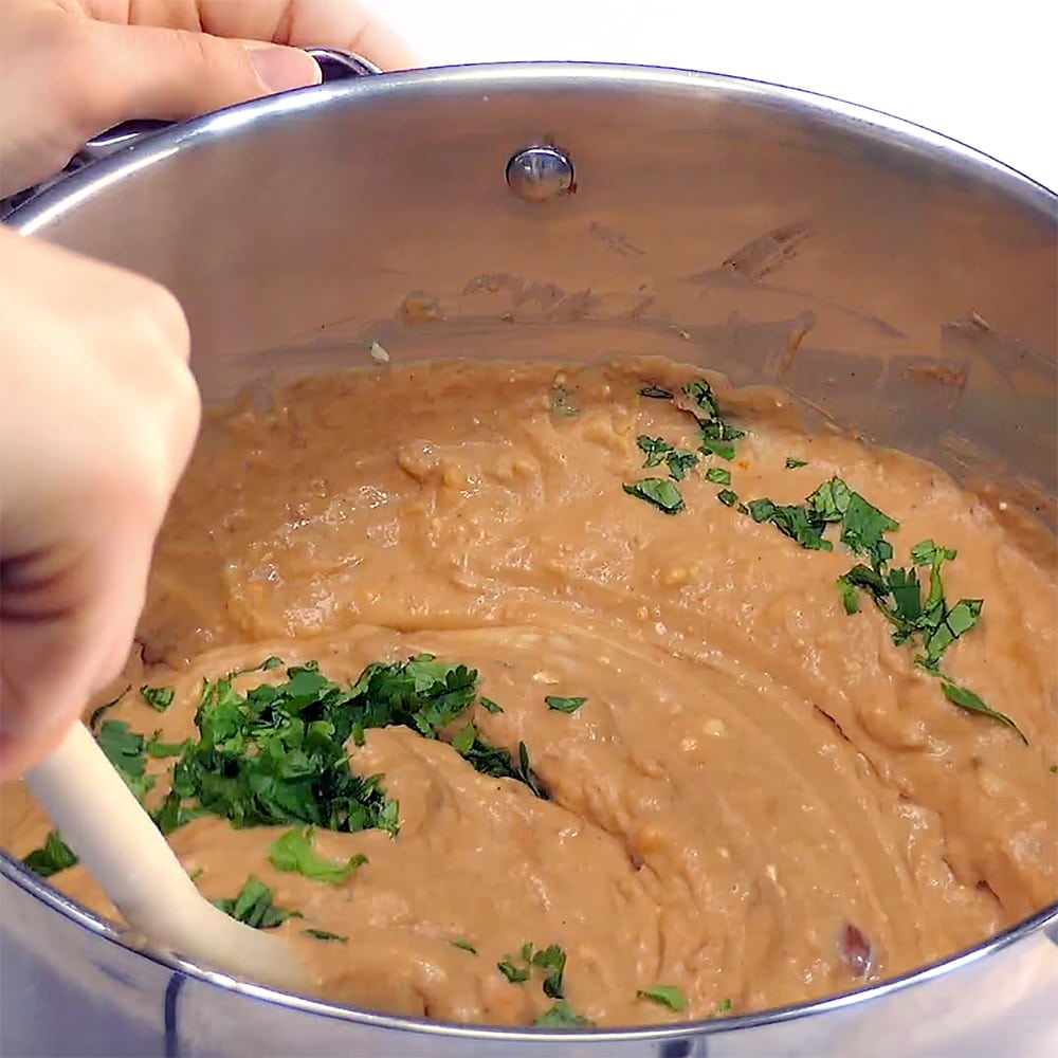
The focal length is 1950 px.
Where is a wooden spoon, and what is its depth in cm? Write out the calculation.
Location: (148, 868)
Endpoints: (44, 762), (294, 990)
Size in pixels = √((294 - 44)² + (990 - 762)²) = 338 px
Actual size ≈ 6.2 cm
Depth = focal length · actual size / size in pixels = 1950 · 6.2 / 338 = 35.8 cm
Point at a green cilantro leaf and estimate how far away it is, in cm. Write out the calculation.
Location: (310, 858)
Endpoints: (272, 845), (351, 872)
Size in pixels = √((351 - 272)² + (872 - 845)²) = 83 px
Actual size ≈ 1.8 cm
Depth = focal length · actual size / size in pixels = 1950 · 1.8 / 83 = 42.3 cm
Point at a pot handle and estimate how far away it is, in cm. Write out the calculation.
Location: (143, 128)
Endpoints: (77, 156), (363, 58)
Size in pixels = √((363 - 77)² + (156 - 58)²) = 302 px
Actual size ≈ 7.6 cm
Depth = focal length · actual size / size in pixels = 1950 · 7.6 / 302 = 49.1 cm
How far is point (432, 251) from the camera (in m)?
0.498
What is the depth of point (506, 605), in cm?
52.2
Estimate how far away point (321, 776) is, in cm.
45.7
